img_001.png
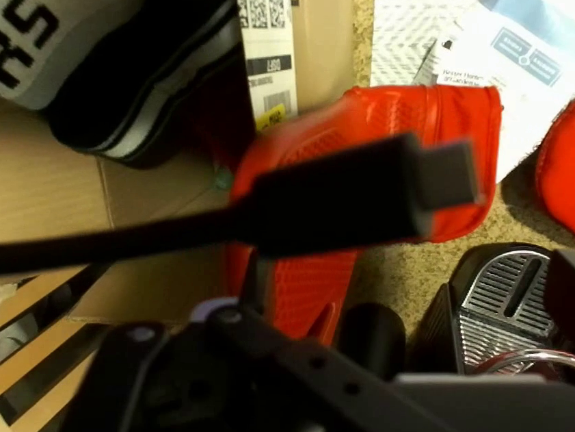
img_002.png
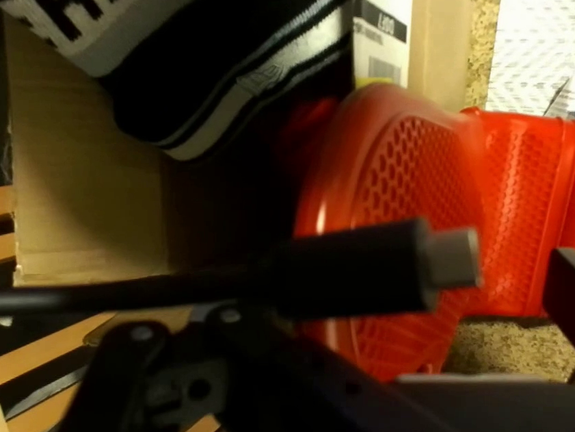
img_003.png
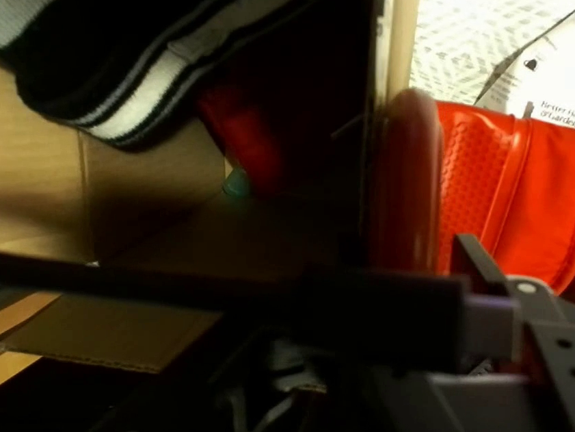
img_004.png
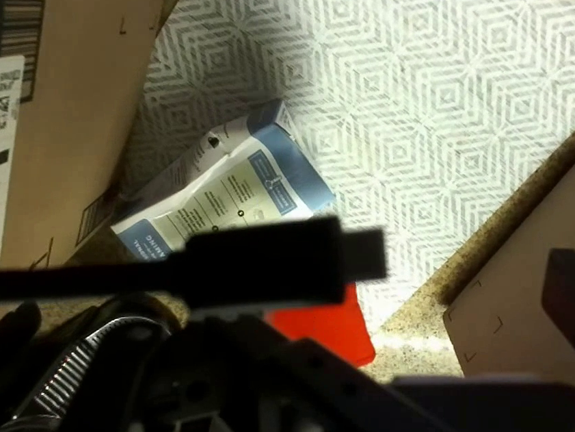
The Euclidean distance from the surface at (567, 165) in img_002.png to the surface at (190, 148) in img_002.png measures 23.3 centimetres.
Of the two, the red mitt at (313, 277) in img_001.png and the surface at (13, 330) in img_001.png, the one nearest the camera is the red mitt at (313, 277) in img_001.png.
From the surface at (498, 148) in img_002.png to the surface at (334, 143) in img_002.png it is 20.0 centimetres.
